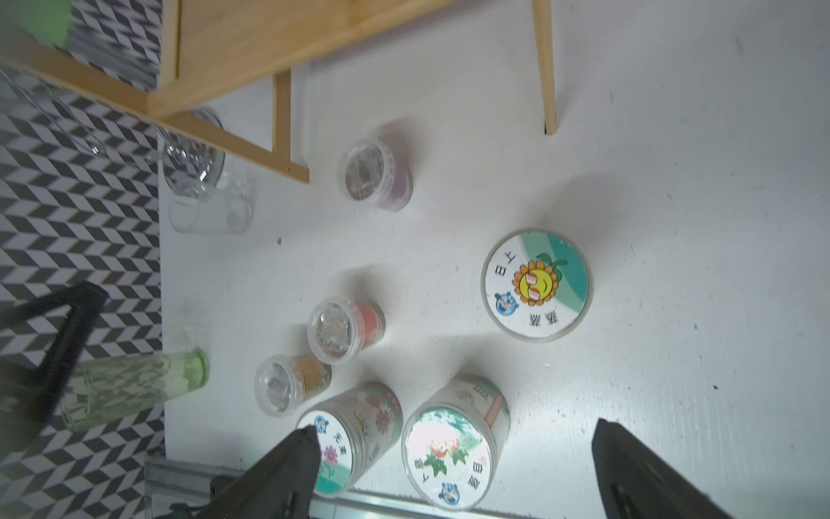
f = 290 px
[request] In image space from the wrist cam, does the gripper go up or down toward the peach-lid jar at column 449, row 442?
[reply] Down.
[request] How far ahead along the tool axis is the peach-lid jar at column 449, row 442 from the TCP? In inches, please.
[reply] 3.6 in.
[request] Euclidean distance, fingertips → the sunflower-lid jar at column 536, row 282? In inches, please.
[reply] 5.9 in.
